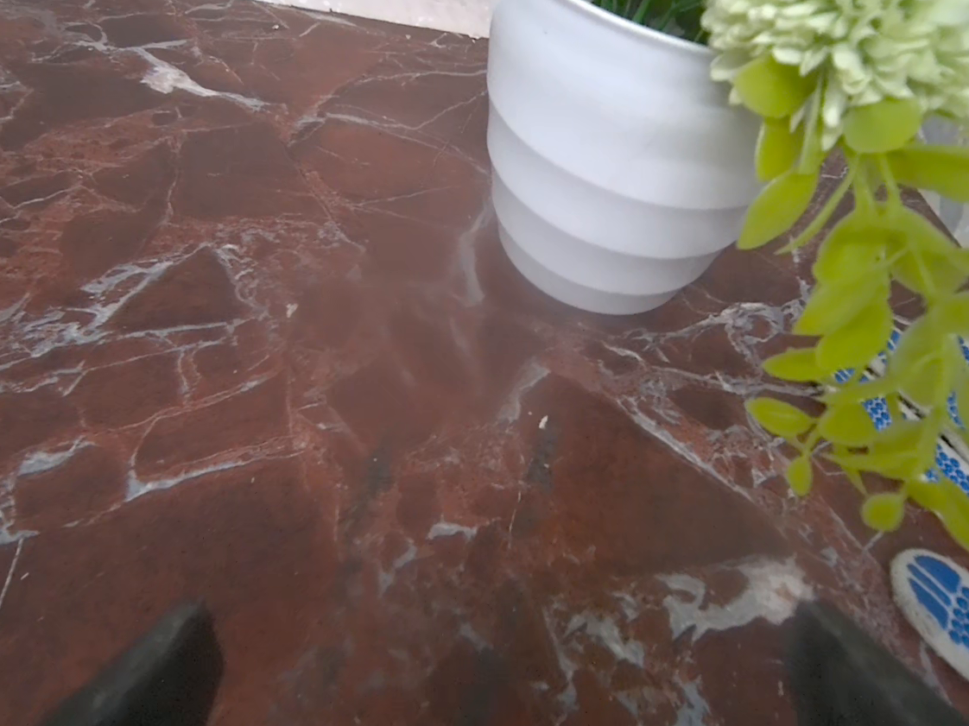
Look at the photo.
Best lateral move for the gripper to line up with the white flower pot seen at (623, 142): right.
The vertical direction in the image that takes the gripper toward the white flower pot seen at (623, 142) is up.
